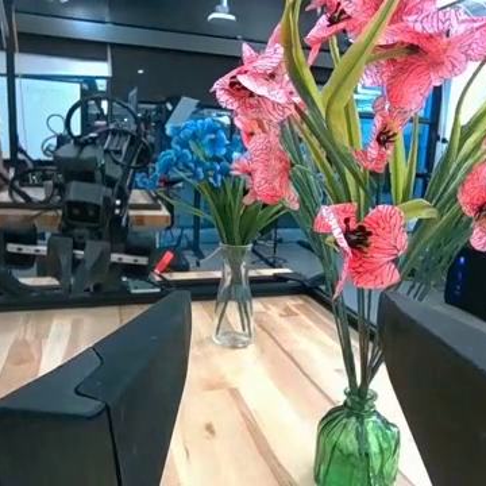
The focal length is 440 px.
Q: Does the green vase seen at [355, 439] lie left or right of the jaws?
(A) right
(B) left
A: (A)
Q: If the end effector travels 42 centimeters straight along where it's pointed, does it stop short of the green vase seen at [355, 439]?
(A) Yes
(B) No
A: (B)
